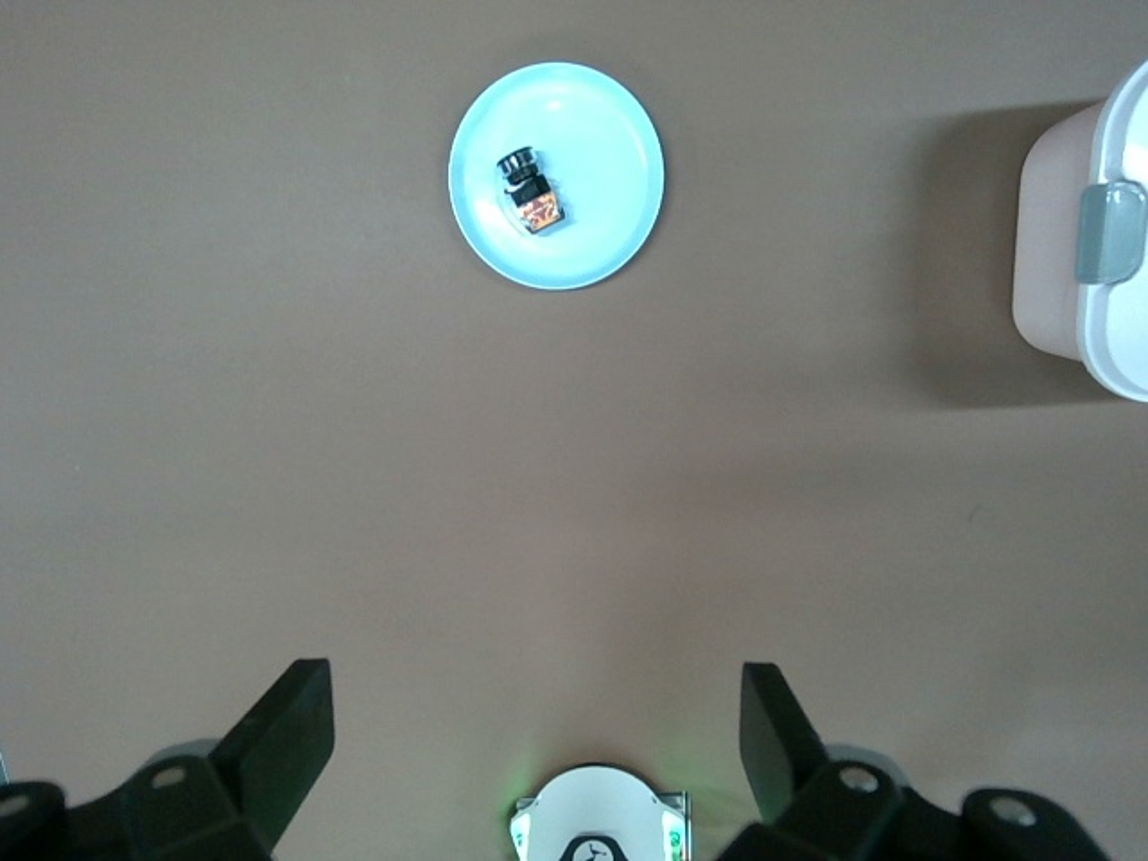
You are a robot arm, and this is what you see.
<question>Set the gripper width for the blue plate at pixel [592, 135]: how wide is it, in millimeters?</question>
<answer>185 millimeters</answer>
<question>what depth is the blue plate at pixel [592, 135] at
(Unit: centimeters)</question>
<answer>59.8 centimeters</answer>
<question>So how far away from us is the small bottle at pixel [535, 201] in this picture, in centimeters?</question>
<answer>58.8 centimeters</answer>
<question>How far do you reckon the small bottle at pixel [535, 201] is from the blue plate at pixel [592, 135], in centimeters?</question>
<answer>7.9 centimeters</answer>
